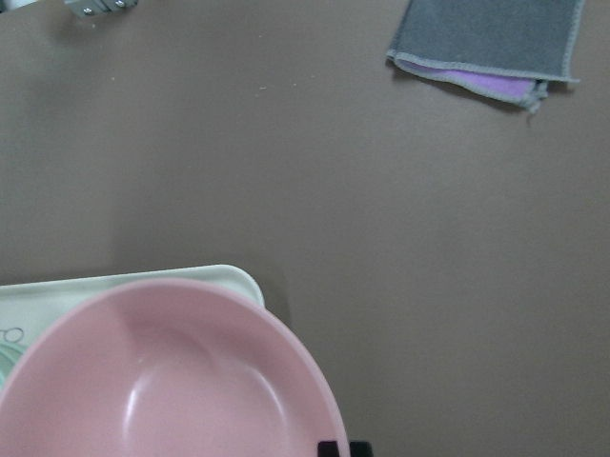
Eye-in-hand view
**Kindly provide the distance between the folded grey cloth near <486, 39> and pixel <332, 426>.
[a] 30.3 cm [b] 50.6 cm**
a

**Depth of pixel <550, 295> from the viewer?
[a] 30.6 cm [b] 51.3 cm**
a

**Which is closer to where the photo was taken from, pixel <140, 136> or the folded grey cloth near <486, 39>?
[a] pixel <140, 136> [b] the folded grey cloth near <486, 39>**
b

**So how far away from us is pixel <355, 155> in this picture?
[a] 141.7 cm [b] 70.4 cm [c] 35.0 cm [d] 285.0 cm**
c

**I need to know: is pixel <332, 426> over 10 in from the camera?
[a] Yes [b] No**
b

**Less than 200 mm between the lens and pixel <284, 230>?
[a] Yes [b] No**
b

